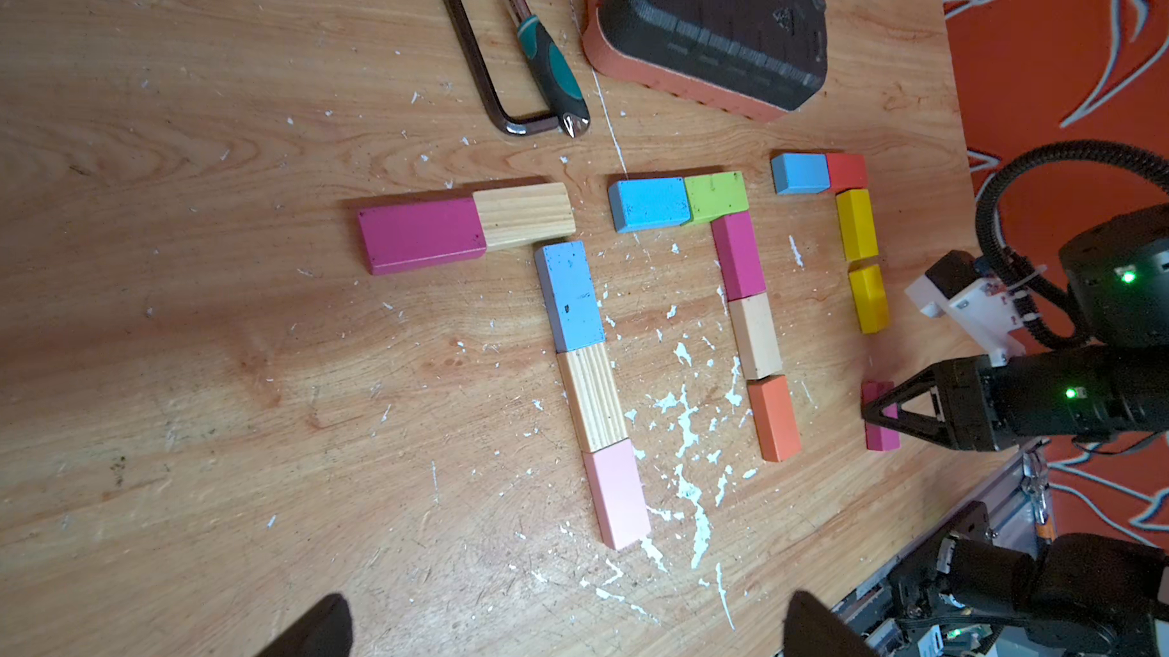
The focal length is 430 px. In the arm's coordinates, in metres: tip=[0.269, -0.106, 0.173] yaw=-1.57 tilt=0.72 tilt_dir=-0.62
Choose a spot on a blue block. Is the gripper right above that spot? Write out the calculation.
Blue block: at (798, 174)
Going straight down, the gripper lands at: (436, 498)
Offset right in the picture ~ 0.291 m
Offset up in the picture ~ 0.236 m
Picture right, in the arm's axes = (cos(yaw), sin(yaw)) = (cos(-1.57), sin(-1.57)) = (0.001, -1.000)
Picture up, in the arm's axes = (-sin(yaw), cos(yaw)) = (1.000, 0.001)
Move = offset right * picture right + offset up * picture up = 0.291 * (0.001, -1.000) + 0.236 * (1.000, 0.001) = (0.236, -0.291) m
Target = tip + move = (0.269, -0.106) + (0.236, -0.291) = (0.505, -0.397) m
Length of the move = sqrt(0.236**2 + (-0.291)**2) = 0.375 m
Lined up (within 0.02 m)? 0.375 >= 0.02, so no
